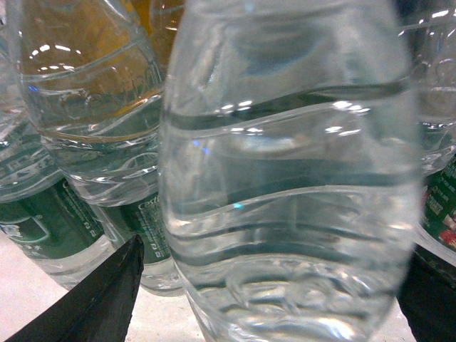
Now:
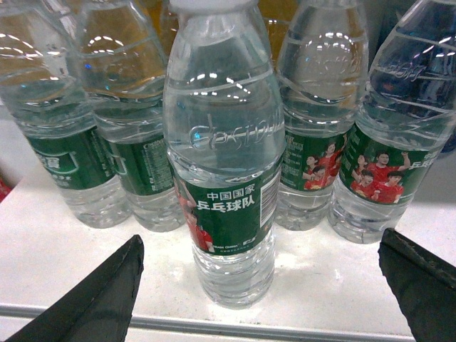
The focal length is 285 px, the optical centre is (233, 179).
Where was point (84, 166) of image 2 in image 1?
[58, 230]
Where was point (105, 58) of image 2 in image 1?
[62, 80]
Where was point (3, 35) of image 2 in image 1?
out of view
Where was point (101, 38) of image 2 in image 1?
[50, 46]
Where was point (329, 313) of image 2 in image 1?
out of view
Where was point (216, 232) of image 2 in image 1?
out of view
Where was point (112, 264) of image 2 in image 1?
on the gripper
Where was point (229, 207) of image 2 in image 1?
out of view
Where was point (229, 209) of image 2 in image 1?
out of view
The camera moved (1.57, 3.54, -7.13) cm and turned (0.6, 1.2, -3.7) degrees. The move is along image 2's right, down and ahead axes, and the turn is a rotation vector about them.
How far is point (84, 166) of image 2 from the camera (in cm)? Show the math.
Same point in image 1: (58, 230)
Lens distortion: small
Without the rotation = (58, 230) rotated by (-0.6, -1.2, 3.7) degrees = (46, 222)
Disparity in y = 222 - 166 = 56 px
Pixels from centre = 222 - 179 = 43 px
Depth = (focal length * move down - pixels from centre * move ahead) / disparity = (285 * 3.54 - 43 * (-7.13)) / 56 = (1008.9 - (-306.59)) / 56 = 1315.49 / 56 = 23.5 cm
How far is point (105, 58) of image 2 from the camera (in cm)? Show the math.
Same point in image 1: (62, 80)
Lens distortion: small
Without the rotation = (62, 80) rotated by (-0.6, -1.2, 3.7) degrees = (61, 71)
Disparity in x = 61 - 105 = -44 px
Pixels from centre = 61 - 233 = -172 px
Depth = (focal length * move right - pixels from centre * move ahead) / disparity = (285 * 1.57 - (-172) * (-7.13)) / (-44) = (447.45 - 1226.36) / (-44) = -778.91 / (-44) = 17.7 cm
